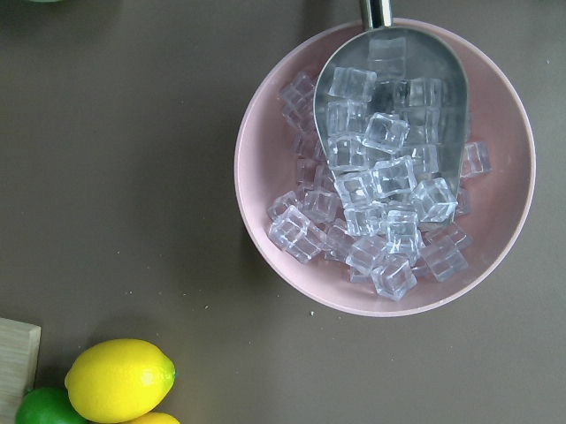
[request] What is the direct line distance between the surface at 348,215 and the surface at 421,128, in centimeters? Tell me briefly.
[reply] approx 7.8 cm
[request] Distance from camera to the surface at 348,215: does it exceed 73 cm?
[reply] No
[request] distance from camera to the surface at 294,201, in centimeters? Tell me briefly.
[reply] 32.8 cm or so.
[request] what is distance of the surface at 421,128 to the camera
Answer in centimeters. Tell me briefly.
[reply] About 28.3 cm from the camera.
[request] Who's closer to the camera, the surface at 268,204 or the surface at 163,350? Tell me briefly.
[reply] the surface at 268,204
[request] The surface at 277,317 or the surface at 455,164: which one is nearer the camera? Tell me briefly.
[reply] The surface at 455,164, by the look of it.
